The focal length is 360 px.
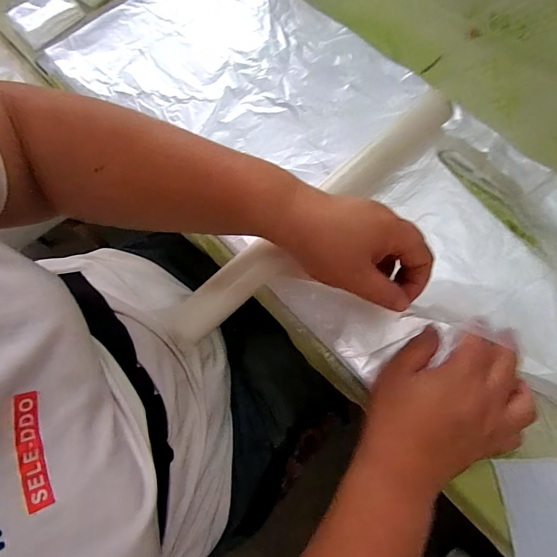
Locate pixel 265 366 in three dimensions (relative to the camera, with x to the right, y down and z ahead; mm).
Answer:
(-17, 117, 472)

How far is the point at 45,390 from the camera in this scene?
201 mm

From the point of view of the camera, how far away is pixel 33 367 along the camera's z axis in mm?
198

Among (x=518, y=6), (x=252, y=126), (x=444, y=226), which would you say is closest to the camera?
(x=444, y=226)

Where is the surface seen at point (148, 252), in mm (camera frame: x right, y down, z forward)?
(-177, -34, 487)

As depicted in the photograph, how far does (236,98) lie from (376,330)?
325 mm

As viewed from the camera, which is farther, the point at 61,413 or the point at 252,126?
the point at 252,126

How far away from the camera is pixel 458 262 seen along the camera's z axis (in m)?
0.36

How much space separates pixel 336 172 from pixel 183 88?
0.24 m

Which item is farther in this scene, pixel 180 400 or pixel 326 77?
pixel 326 77

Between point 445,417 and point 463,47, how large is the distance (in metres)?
0.47

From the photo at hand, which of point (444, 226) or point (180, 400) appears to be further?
point (444, 226)

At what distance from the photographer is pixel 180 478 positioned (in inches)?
12.34

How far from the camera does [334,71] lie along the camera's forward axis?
17.77 inches

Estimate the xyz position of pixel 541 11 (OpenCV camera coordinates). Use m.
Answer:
(0.346, -0.352, 0.480)

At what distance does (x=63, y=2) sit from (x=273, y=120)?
37.0 cm

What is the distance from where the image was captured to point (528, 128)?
0.42m

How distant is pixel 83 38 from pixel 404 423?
597mm

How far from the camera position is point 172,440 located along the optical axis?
12.12 inches

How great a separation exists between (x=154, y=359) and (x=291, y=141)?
282 mm

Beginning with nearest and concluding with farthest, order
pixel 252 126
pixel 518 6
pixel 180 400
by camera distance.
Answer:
pixel 180 400, pixel 252 126, pixel 518 6

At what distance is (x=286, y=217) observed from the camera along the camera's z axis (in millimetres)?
252

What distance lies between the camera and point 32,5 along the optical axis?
1.667 ft
